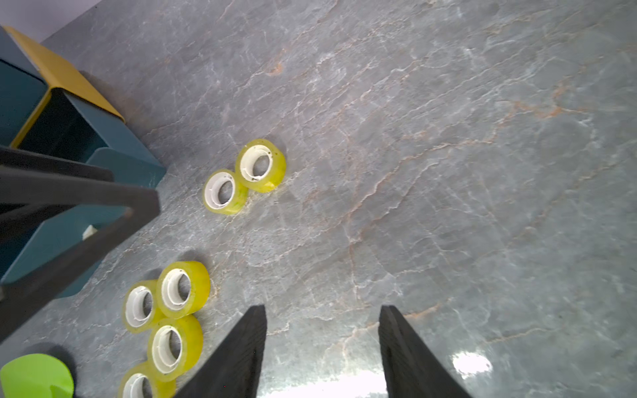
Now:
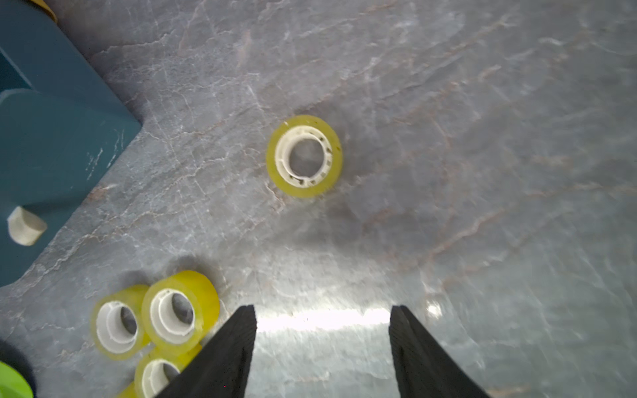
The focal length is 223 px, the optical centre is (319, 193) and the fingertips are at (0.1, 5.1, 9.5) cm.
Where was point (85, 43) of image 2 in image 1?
[139, 131]
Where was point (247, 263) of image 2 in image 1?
[228, 247]
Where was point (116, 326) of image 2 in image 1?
[139, 310]
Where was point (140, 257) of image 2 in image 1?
[159, 258]
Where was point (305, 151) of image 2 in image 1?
[263, 164]
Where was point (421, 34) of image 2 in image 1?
[324, 83]
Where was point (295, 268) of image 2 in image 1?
[260, 244]
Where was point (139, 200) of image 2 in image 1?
[162, 218]
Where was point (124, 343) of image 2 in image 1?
[143, 320]
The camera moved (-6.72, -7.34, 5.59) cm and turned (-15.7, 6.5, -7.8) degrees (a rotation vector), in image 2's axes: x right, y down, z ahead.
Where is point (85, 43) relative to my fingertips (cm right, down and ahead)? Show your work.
In image 1: (139, 131)
Lens distortion: small
With the camera's turn undone = (139, 131) rotated by (15.7, -6.5, 7.8) degrees = (77, 10)
Parallax in y = 10 - 43 = -33 px
Pixels from centre = 10 - 193 = -183 px
Depth = (focal length × move down - pixels from centre × move ahead) / parallax = (223 × (-7.34) - (-183) × 5.59) / (-33) = (-1636.82 - (-1022.97)) / (-33) = -613.85 / (-33) = 18.6 cm
Right of the camera ≈ -19.6 cm
Down from the camera ≈ -11.7 cm
Offset = (right, down, depth) - fingertips = (-19.6, -11.7, 18.6) - (0.1, 5.1, 9.5) = (-19.7, -16.8, 9.1) cm
Between the fingers? no
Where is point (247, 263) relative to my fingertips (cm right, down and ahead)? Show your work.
In image 1: (228, 247)
Lens distortion: small
With the camera's turn undone = (228, 247) rotated by (15.7, -6.5, 7.8) degrees = (197, 171)
Parallax in y = 171 - 263 = -92 px
Pixels from centre = 171 - 193 = -22 px
Depth = (focal length × move down - pixels from centre × move ahead) / parallax = (223 × (-7.34) - (-22) × 5.59) / (-92) = (-1636.82 - (-122.98)) / (-92) = -1513.84 / (-92) = 16.5 cm
Right of the camera ≈ -5.3 cm
Down from the camera ≈ 4.8 cm
Offset = (right, down, depth) - fingertips = (-5.3, 4.8, 16.5) - (0.1, 5.1, 9.5) = (-5.4, -0.3, 7.0) cm
Between the fingers? no
